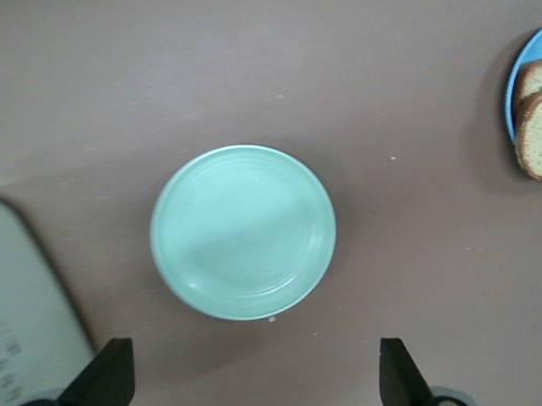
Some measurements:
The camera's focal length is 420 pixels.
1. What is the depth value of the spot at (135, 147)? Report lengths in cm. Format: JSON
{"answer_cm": 45.2}
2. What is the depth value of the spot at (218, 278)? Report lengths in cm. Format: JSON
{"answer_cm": 48.3}
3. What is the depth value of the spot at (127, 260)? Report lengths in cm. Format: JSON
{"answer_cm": 47.8}
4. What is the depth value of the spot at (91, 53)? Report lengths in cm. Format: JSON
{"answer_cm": 42.8}
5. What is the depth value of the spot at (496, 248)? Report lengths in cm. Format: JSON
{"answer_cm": 51.8}
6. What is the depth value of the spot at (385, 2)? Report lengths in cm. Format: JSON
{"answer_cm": 44.2}
